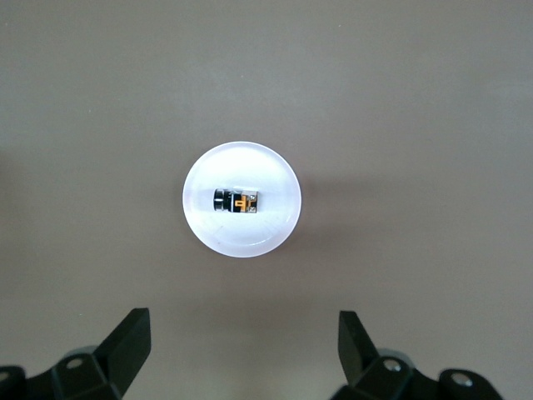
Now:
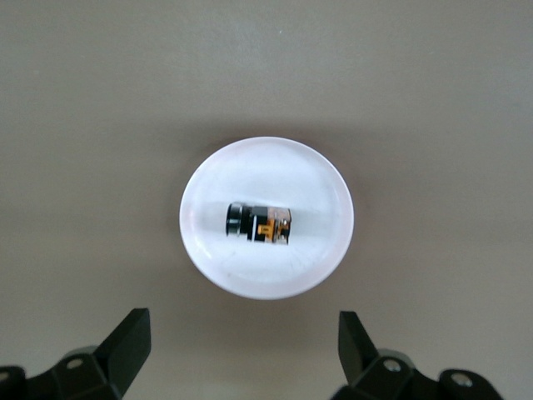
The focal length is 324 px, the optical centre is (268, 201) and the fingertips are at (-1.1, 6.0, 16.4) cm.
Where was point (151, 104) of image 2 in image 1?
[161, 126]
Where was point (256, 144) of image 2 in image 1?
[232, 147]
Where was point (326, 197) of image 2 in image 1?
[283, 182]
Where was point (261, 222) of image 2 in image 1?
[237, 198]
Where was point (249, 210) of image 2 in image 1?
[229, 192]
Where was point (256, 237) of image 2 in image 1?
[234, 209]
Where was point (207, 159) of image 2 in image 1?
[199, 159]
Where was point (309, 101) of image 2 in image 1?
[265, 117]
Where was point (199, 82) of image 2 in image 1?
[193, 110]
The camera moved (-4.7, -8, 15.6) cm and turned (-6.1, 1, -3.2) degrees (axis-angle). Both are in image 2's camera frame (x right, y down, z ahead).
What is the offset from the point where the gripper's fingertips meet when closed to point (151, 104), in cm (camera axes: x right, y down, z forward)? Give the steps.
In image 1: (161, 126)
Lens distortion: small
With the camera's turn undone = (161, 126) rotated by (6.1, -1, 3.2) degrees = (157, 82)
Shift in y = 82 - 104 = -22 px
Pixels from centre = 82 - 201 = -119 px
Depth = (focal length * move down - pixels from centre * move ahead) / shift = (324 * (-8) - (-119) * 15.6) / (-22) = (-2592 - (-1856.4)) / (-22) = -735.6 / (-22) = 33.4 cm
Right of the camera = (x - centre x) * depth / focal length = (151 - 268) * 33.4 / 324 = -12.1 cm
Down from the camera = (y - centre y) * depth / focal length = (104 - 201) * 33.4 / 324 = -10.0 cm
Offset = (right, down, depth) - fingertips = (-12.1, -10.0, 33.4) - (-1.1, 6.0, 16.4) = (-11.0, -16.0, 17.0) cm
If I closed now, would that point be between the fingertips? no
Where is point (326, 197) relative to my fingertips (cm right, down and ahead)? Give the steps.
In image 1: (283, 182)
Lens distortion: small
With the camera's turn undone = (283, 182) rotated by (6.1, -1, 3.2) degrees = (279, 148)
Shift in y = 148 - 197 = -49 px
Pixels from centre = 148 - 201 = -53 px
Depth = (focal length * move down - pixels from centre * move ahead) / shift = (324 * (-8) - (-53) * 15.6) / (-49) = (-2592 - (-826.8)) / (-49) = -1765.2 / (-49) = 36.0 cm
Right of the camera = (x - centre x) * depth / focal length = (326 - 268) * 36.0 / 324 = 6.4 cm
Down from the camera = (y - centre y) * depth / focal length = (197 - 201) * 36.0 / 324 = -0.4 cm
Offset = (right, down, depth) - fingertips = (6.4, -0.4, 36.0) - (-1.1, 6.0, 16.4) = (7.5, -6.4, 19.6) cm
If I closed now, would that point be between the fingertips? no
